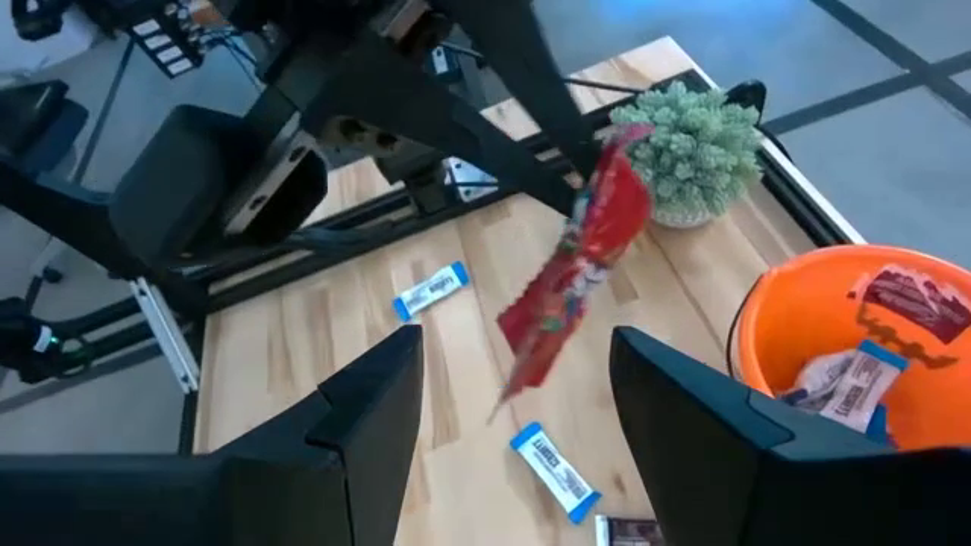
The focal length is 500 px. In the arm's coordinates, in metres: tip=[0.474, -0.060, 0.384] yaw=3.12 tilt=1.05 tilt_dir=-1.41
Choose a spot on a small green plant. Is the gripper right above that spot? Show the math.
Small green plant: pixel (691, 140)
Spot straight below the gripper: (530, 353)
Error right in the image ≈ 0.118 m
Error up in the image ≈ 0.324 m
Image right, in the arm's axes = (cos(yaw), sin(yaw)) = (cos(3.12), sin(3.12)) = (-1.000, 0.022)
Image up, in the arm's axes = (-sin(yaw), cos(yaw)) = (-0.022, -1.000)
Move = error right × image right + error up × image up = 0.118 × (-1.000, 0.022) + 0.324 × (-0.022, -1.000) = (-0.125, -0.321) m
New position = tip + move = (0.474, -0.060) + (-0.125, -0.321) = (0.349, -0.381) m
Length of the move = √((-0.125)² + (-0.321)²) = 0.344 m
Lined up (within 0.02 m)? 0.344 ≥ 0.02, so no
